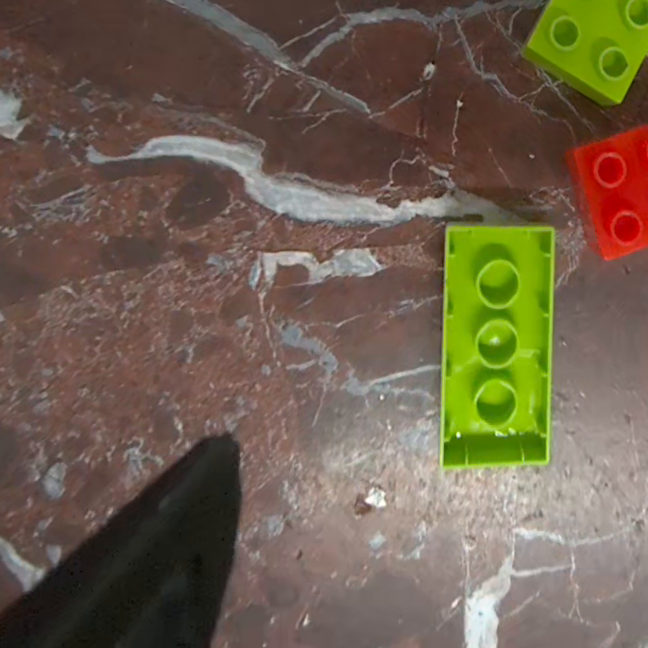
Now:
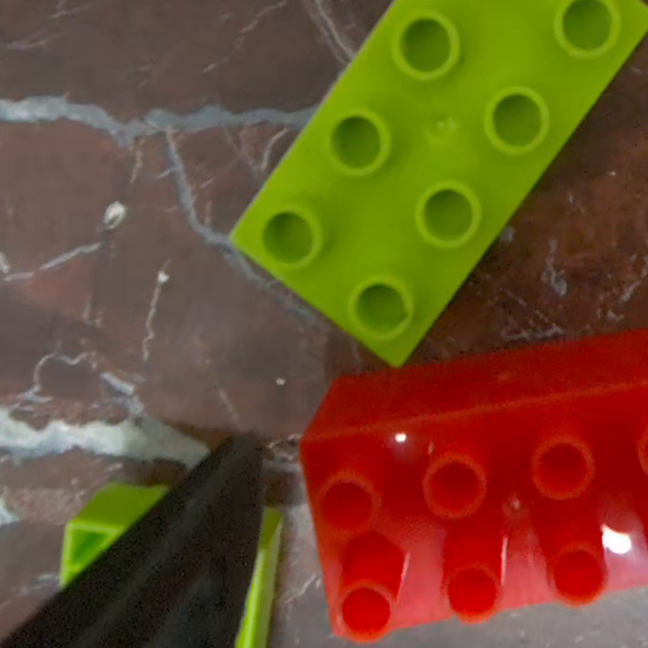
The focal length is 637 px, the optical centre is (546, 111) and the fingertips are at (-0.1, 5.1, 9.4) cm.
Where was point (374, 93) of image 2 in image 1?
out of view
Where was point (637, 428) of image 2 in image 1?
out of view
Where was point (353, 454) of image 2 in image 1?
[609, 142]
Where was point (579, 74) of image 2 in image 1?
out of view
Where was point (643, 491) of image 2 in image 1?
out of view
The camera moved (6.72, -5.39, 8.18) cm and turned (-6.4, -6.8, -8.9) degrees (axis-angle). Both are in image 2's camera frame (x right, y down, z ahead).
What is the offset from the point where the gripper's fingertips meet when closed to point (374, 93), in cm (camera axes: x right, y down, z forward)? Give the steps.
Match in image 1: out of view, so can't triangulate
Depth by eye ≈ 9.2 cm
Right of the camera = (x − centre x) × depth ÷ focal length = (374 − 546) × 9.2 ÷ 637 = -2.5 cm
Down from the camera = (y − centre y) × depth ÷ focal length = (93 − 111) × 9.2 ÷ 637 = -0.3 cm
From the fingertips = (right, down, depth) − fingertips = (-2.5, -0.3, 9.2) − (-0.1, 5.1, 9.4) = (-2.4, -5.4, -0.2) cm
If I closed now, would that point be between the fingertips? no
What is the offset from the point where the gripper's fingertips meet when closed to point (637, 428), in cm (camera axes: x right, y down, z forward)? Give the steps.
Match in image 1: out of view, so can't triangulate
Depth by eye ≈ 9.8 cm
Right of the camera ≈ 1.4 cm
Down from the camera ≈ 4.6 cm
From the fingertips = (right, down, depth) − fingertips = (1.4, 4.6, 9.8) − (-0.1, 5.1, 9.4) = (1.5, -0.5, 0.4) cm
If I closed now, would that point be between the fingertips? maybe
